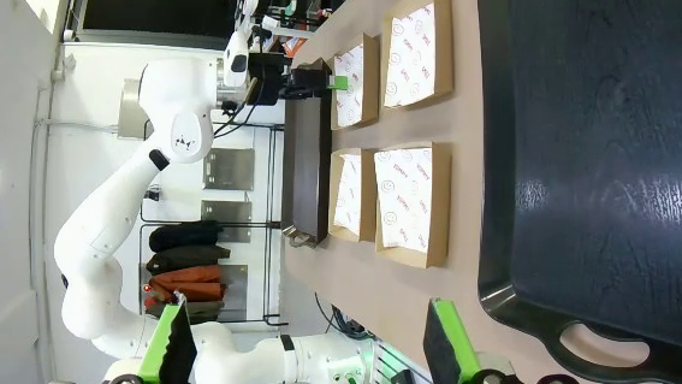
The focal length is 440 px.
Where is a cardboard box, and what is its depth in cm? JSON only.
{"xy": [365, 229], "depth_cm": 66.9}
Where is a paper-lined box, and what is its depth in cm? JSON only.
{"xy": [413, 171], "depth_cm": 51.6}
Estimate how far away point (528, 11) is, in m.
0.347
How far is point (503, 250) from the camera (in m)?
0.375
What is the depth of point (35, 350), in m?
3.262
